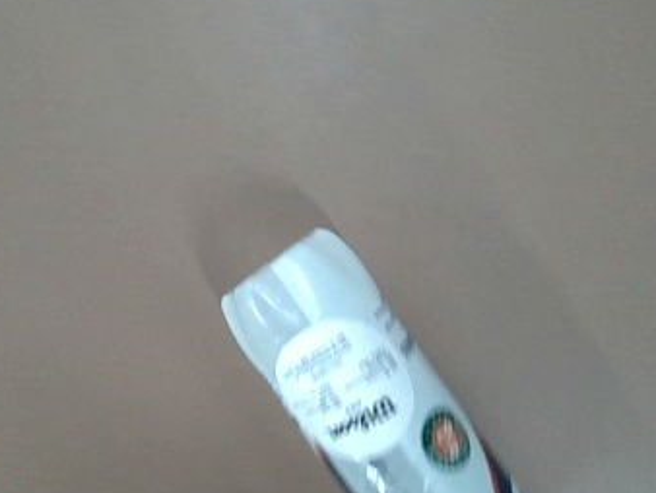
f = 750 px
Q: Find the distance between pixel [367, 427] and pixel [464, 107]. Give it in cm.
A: approximately 18 centimeters
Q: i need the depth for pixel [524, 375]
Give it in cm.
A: approximately 43 centimeters
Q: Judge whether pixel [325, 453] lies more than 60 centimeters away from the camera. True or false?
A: false
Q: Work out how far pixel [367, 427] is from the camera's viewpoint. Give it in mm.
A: approximately 353 millimeters
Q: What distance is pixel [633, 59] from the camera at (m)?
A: approximately 0.41 meters
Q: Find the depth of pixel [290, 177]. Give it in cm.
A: approximately 42 centimeters
